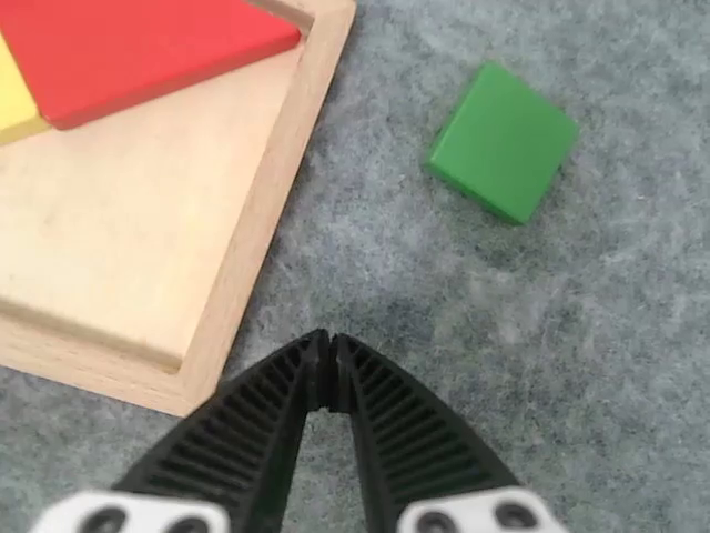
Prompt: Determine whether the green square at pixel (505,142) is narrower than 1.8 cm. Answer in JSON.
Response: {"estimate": false}

